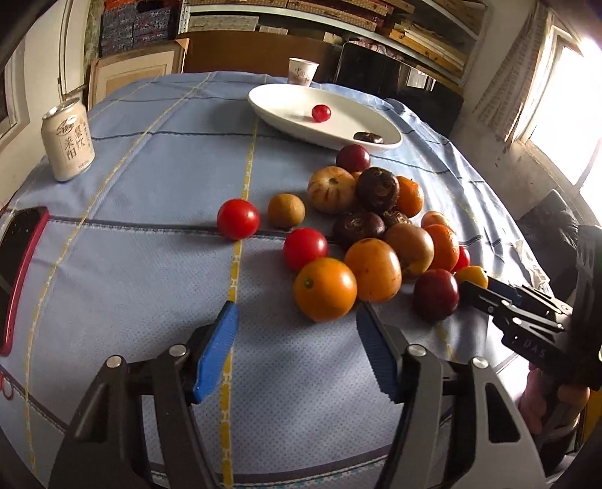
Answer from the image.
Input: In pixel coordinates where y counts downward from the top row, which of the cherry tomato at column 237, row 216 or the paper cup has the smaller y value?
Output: the paper cup
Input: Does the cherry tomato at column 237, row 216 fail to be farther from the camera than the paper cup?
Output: yes
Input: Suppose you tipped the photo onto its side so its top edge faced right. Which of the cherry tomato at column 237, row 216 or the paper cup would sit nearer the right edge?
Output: the paper cup
